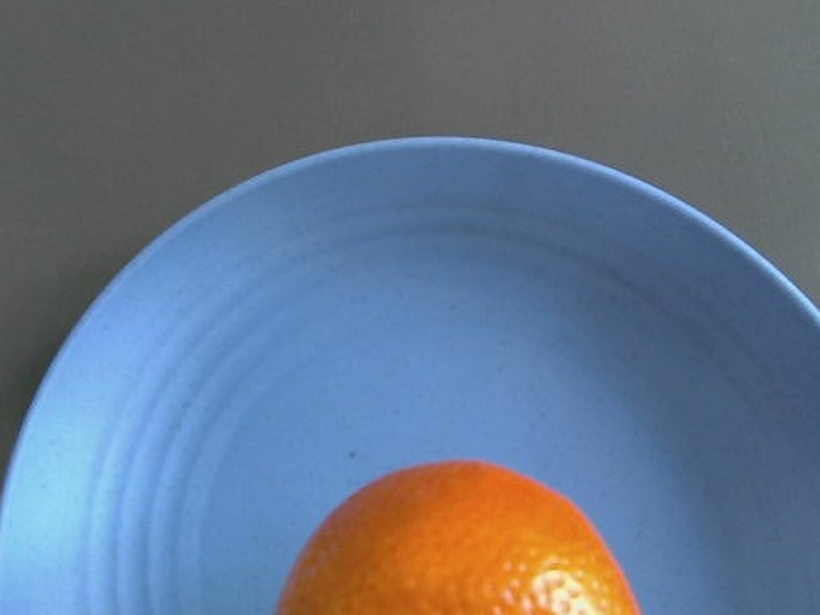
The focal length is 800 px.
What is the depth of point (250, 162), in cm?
23.7
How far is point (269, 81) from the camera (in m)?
0.238
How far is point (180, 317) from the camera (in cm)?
21.8
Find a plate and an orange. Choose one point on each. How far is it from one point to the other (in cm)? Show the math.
Plate: pixel (379, 307), depth ≈ 22.0 cm
Orange: pixel (448, 552), depth ≈ 13.1 cm
Offset in the image plane ≈ 3.3 cm
Depth offset = 22.0 - 13.1 = 8.9 cm
Total distance = √(offset in the image plane² + depth offset²) = √(3.3² + 8.9²) = 9.5 cm
